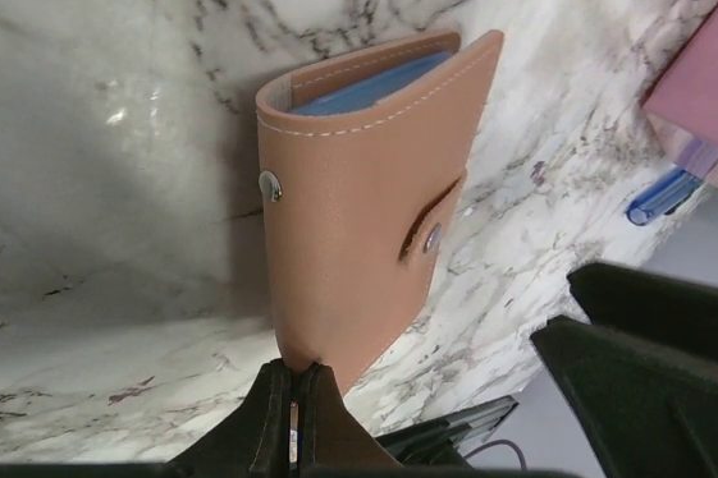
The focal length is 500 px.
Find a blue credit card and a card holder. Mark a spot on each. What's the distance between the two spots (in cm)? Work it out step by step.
Blue credit card: pixel (362, 93), depth ≈ 11.2 cm
Card holder: pixel (362, 185), depth ≈ 11.0 cm
Gap in the image plane ≈ 2.1 cm
Depth gap = 11.2 − 11.0 = 0.2 cm
Distance = √(gap in the image plane² + depth gap²) = √(2.1² + 0.2²) = 2.1 cm
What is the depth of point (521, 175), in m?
0.228
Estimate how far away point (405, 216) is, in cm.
13.6
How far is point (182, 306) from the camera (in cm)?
14.2
